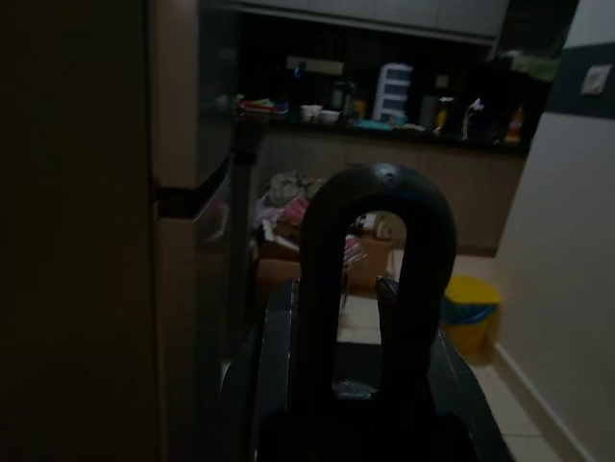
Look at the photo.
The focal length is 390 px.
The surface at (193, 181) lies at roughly 47.1 cm from the camera.
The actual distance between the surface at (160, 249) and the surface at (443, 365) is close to 48.7 cm.
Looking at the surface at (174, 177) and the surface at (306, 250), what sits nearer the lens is the surface at (306, 250).
